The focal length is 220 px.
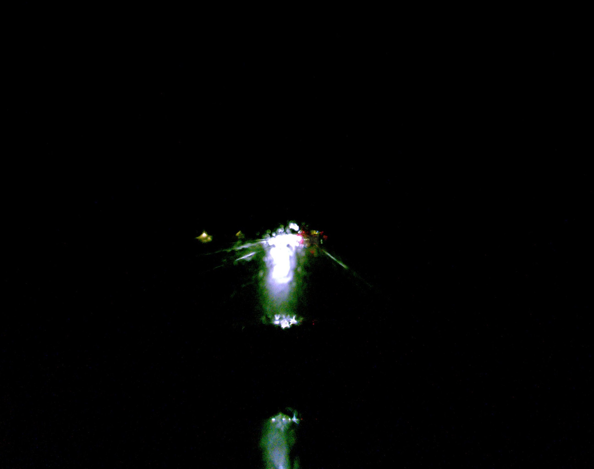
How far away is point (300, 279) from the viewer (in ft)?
24.0

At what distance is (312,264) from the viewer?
1061 cm

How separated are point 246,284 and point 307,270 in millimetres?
2705

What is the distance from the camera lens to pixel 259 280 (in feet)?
23.6

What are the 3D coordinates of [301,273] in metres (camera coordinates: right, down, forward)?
(0.01, 1.51, 8.38)

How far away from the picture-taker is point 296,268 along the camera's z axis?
9792mm

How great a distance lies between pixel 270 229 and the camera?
77809mm

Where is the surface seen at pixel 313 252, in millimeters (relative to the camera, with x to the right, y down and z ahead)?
(1439, 2324, 26593)

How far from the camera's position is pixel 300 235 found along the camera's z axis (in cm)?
2659

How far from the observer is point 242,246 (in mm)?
27562

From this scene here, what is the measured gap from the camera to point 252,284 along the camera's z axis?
6621mm

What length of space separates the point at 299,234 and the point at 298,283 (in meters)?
19.7

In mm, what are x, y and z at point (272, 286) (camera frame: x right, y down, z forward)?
(-892, 1611, 6818)

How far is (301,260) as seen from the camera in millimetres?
12552
